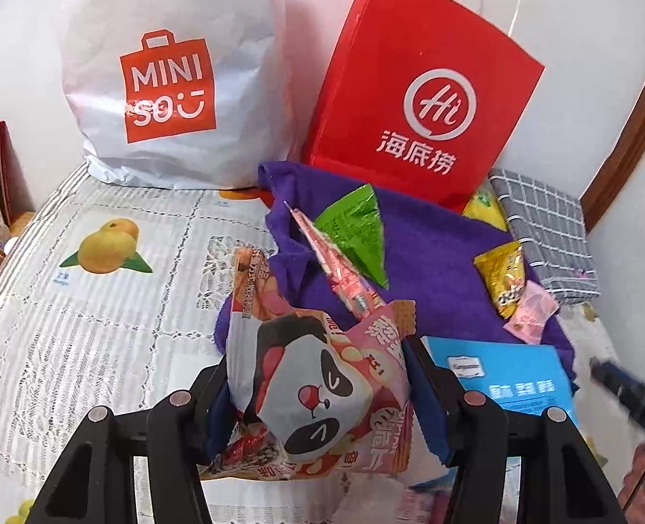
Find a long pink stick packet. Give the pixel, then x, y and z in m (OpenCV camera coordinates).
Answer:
(337, 276), at (0.012, 0.012, 0.237)

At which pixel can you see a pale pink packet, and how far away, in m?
[531, 309], 0.281 m

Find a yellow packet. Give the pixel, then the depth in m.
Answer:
(503,276), 0.296 m

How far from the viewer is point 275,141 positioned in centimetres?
28.4

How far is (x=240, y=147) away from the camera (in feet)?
0.85

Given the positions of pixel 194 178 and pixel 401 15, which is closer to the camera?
pixel 401 15

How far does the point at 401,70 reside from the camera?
0.24m

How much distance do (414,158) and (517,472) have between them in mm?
338

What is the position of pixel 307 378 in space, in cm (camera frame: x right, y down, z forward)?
(-0.4, 3.1, 7.6)

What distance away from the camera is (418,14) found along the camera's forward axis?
19.6 cm

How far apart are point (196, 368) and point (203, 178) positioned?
19.4 centimetres

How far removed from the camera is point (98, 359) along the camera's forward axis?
0.14m

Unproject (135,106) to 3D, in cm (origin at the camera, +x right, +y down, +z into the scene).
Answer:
(-16.8, -14.0, 20.2)

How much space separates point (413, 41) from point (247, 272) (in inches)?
10.67

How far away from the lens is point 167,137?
8.90 inches

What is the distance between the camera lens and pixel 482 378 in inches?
6.00

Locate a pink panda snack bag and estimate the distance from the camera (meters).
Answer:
[322, 392], 0.075 meters

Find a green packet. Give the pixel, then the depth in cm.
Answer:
(356, 232), 24.7 cm

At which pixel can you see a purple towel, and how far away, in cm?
[434,257], 32.8 cm

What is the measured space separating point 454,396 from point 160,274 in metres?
0.21

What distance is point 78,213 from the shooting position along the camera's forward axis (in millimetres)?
214

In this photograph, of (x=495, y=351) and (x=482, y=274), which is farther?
(x=482, y=274)

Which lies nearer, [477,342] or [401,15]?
[477,342]
